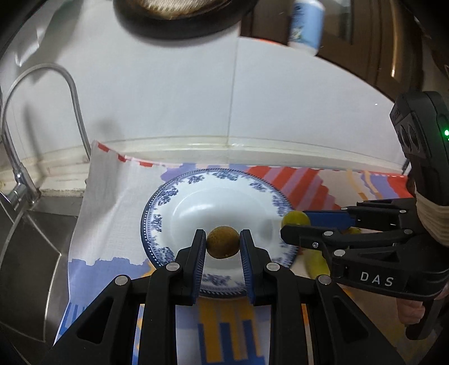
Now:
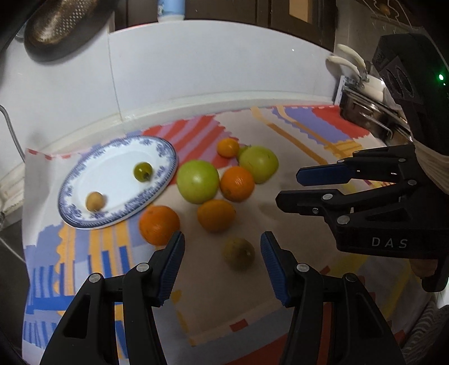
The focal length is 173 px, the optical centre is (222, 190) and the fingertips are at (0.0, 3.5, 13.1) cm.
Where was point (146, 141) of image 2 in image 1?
[257, 185]
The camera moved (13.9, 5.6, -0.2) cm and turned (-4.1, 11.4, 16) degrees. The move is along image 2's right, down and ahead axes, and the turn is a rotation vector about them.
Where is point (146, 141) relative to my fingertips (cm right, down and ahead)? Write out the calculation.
In image 1: (257, 185)
Lens distortion: too large to triangulate
Depth: about 29.5 cm
Right of the camera: about -14.5 cm
Down from the camera: about -9.2 cm
Offset = (right, down, depth) - fingertips = (-14.5, -9.2, 29.5) - (0.0, 3.5, 13.1) = (-14.5, -12.7, 16.4) cm
Would the fingertips close on that exact spot? no
